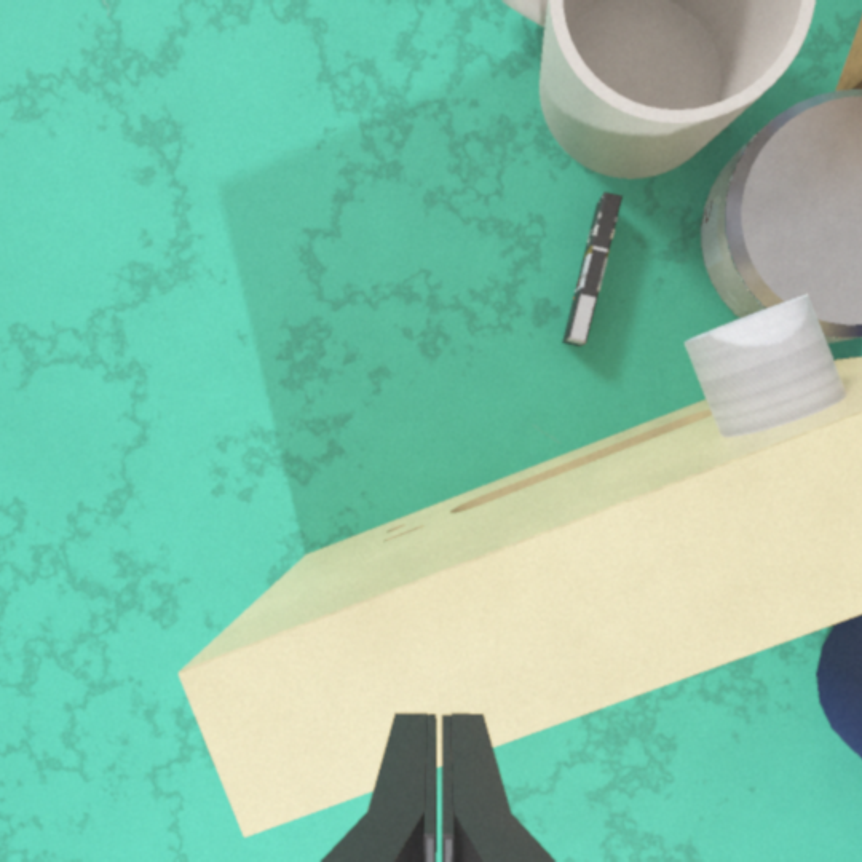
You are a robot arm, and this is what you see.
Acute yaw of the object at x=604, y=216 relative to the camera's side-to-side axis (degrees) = 76
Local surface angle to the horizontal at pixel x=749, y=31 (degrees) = 87
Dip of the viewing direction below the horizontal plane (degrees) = 86
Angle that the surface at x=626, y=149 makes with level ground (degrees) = 87
